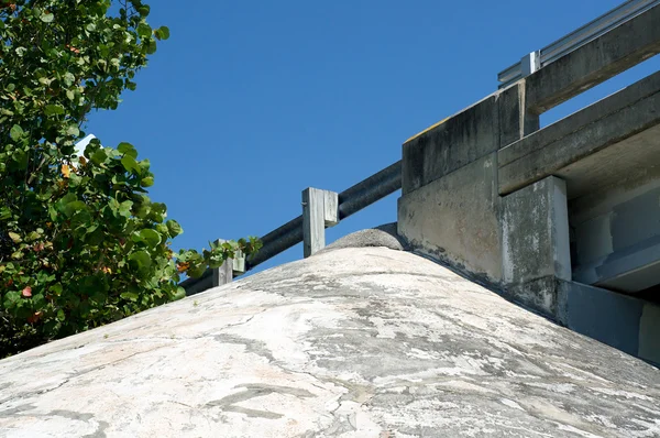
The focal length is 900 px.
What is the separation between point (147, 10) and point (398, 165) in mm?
2443

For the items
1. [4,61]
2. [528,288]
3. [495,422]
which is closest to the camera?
[495,422]

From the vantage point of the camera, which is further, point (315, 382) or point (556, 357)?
point (556, 357)

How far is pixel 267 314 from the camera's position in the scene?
4711mm

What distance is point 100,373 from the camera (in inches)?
151

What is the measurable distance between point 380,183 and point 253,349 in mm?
3915

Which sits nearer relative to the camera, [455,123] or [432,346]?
[432,346]

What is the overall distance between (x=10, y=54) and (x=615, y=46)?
4491 mm

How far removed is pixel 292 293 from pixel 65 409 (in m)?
2.12

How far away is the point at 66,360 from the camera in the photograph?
4305mm

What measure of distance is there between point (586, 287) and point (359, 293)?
1.63 meters

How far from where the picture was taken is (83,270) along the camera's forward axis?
634 centimetres

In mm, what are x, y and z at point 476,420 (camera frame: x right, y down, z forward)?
(517, 711, 3186)

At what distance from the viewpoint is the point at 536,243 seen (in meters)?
5.96

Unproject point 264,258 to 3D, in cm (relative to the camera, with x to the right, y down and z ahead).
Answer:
(-64, 38, 877)

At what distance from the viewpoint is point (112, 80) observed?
7453mm

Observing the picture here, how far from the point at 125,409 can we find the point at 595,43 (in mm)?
4157

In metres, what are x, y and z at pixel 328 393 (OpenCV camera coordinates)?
(-0.01, 0.67, 3.47)

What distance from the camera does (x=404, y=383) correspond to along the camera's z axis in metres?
3.62

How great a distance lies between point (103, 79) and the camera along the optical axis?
7.32 meters

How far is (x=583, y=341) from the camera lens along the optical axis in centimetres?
528

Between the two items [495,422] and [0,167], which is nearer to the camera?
[495,422]

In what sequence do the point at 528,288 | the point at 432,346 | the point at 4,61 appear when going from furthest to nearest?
the point at 4,61 → the point at 528,288 → the point at 432,346
